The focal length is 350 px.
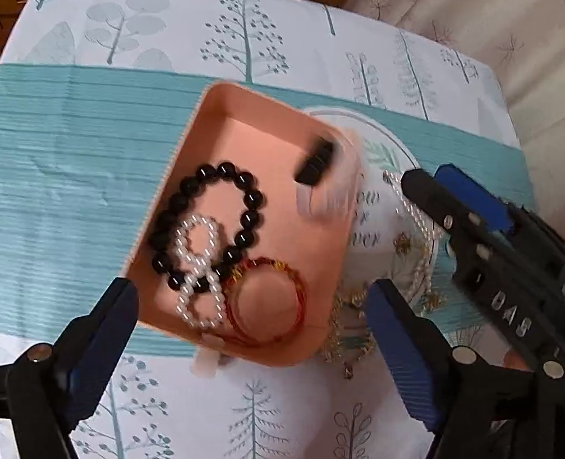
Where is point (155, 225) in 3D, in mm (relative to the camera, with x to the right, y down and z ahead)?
(-87, -1, 225)

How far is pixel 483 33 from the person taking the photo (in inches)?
19.26

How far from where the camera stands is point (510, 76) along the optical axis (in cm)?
45.4

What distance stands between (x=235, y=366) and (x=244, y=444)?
0.215 feet

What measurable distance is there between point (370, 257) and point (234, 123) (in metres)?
0.16

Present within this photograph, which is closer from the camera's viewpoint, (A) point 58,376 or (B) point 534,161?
(A) point 58,376

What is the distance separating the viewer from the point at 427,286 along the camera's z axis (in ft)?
1.01

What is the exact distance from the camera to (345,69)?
33.2cm

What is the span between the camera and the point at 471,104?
40.2 centimetres

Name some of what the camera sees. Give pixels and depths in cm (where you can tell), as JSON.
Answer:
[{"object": "pearl bracelet", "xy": [197, 281]}, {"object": "pearl necklace", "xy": [416, 219]}, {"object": "red cord bracelet", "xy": [295, 289]}, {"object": "pink tray", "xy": [228, 104], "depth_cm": 25.6}, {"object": "black bead bracelet", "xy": [194, 183]}]

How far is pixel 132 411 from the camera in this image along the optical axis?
0.671 ft

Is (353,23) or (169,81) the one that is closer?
(169,81)

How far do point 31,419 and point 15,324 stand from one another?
0.20m

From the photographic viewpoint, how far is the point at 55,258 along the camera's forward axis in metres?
0.21

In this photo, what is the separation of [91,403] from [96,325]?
22 millimetres

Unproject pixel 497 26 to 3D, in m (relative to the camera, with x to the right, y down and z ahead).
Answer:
(0.404, -0.346, 0.455)

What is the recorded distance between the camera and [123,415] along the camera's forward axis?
20.2 cm

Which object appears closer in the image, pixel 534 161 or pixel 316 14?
pixel 316 14
